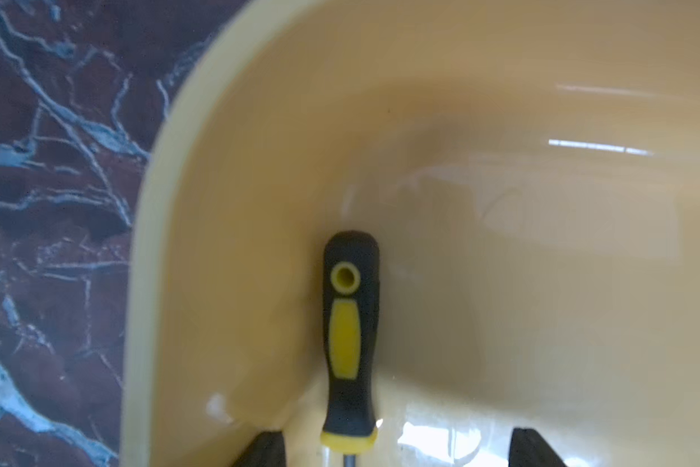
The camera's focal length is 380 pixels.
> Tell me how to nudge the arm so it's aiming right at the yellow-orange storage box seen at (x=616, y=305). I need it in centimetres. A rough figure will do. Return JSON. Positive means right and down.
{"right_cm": 6, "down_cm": -2}
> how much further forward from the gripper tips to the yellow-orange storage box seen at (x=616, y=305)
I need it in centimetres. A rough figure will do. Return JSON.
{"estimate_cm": 3}
